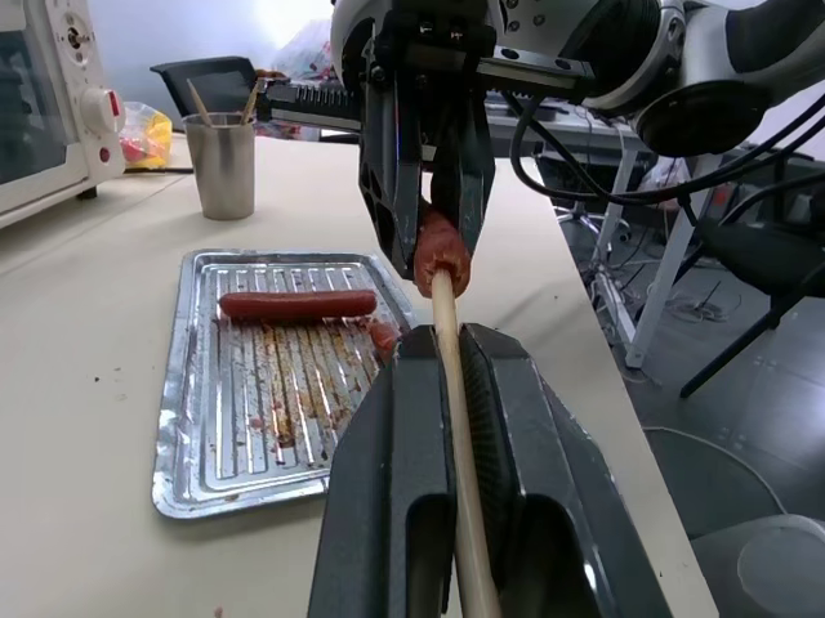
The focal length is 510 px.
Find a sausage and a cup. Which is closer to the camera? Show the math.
Sausage: at (253, 305), depth ~ 30.5 cm
Cup: at (222, 148), depth ~ 45.6 cm
Compare the depths: 30.5 < 45.6
Answer: sausage
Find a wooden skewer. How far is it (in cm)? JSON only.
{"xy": [477, 589], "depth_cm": 6.5}
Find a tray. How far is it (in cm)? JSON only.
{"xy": [262, 398], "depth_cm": 24.8}
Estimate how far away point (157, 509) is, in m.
0.188
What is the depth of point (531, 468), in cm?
6.1
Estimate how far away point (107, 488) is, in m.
0.199
